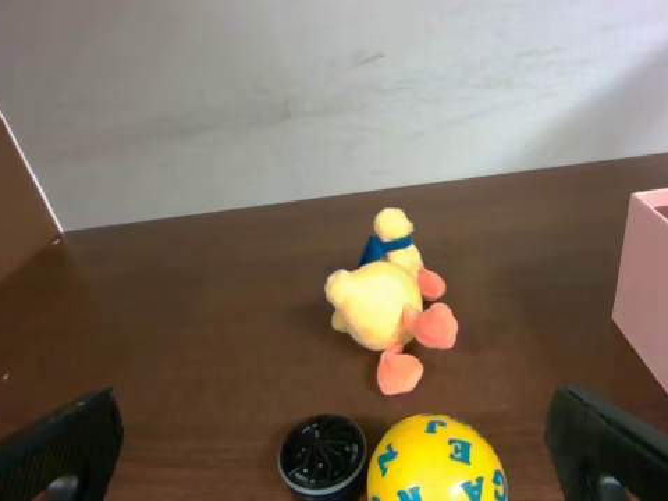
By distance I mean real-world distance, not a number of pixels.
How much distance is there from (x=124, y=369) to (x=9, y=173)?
44.2 centimetres

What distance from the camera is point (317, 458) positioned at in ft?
0.82

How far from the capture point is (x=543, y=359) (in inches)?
12.37

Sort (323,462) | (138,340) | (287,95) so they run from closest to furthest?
(323,462)
(138,340)
(287,95)

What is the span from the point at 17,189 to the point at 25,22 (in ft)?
0.76

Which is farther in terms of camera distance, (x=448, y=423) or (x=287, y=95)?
(x=287, y=95)

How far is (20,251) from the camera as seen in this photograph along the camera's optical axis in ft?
2.15

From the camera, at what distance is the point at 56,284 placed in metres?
0.57

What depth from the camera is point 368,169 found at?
24.41 inches

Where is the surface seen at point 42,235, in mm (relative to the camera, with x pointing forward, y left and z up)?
(695, 450, 23)

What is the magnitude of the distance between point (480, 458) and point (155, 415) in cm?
24.3

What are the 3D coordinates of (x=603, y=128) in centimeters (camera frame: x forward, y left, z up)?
(55.8, -33.7, 15.2)

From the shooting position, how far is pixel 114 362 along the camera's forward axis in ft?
1.33

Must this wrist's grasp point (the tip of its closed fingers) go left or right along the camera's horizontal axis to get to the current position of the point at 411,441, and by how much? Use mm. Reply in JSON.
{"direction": "right", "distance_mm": 38}

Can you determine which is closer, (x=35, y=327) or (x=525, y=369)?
(x=525, y=369)

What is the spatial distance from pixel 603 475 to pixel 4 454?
9.7 cm

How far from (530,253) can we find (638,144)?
274 millimetres

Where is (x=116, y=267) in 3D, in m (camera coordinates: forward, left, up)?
(0.575, 0.277, -0.022)

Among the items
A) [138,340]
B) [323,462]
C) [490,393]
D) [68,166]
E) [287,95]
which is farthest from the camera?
[68,166]

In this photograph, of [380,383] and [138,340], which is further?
[138,340]

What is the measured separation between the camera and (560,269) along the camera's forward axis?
0.40m

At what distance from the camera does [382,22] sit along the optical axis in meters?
0.53

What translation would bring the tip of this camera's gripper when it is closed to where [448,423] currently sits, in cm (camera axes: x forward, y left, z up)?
(13.2, -5.8, -5.4)

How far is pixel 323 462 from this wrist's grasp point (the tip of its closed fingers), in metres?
0.17

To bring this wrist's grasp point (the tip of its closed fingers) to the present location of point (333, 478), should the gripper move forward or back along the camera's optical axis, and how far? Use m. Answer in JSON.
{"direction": "forward", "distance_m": 0.145}

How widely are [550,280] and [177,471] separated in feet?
1.07

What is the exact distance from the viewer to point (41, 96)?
62.4 centimetres
